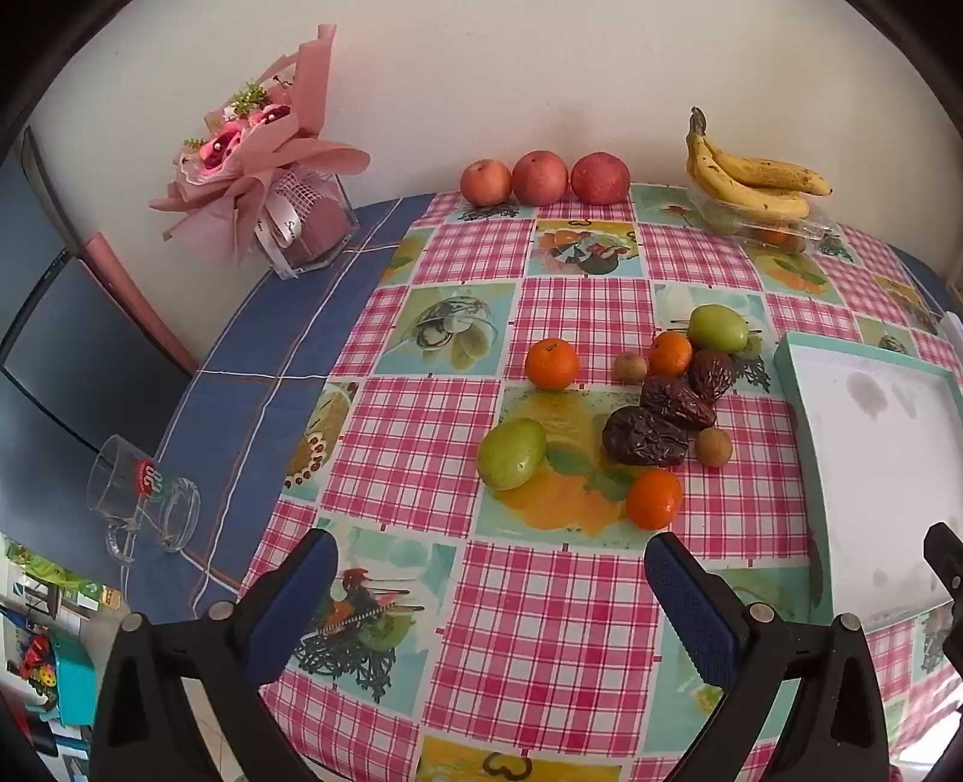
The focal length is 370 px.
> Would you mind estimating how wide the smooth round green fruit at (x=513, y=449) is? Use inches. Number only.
1.4
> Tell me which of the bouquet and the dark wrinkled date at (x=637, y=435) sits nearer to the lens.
dark wrinkled date
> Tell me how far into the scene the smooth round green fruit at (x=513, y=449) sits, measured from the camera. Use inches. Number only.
8.6
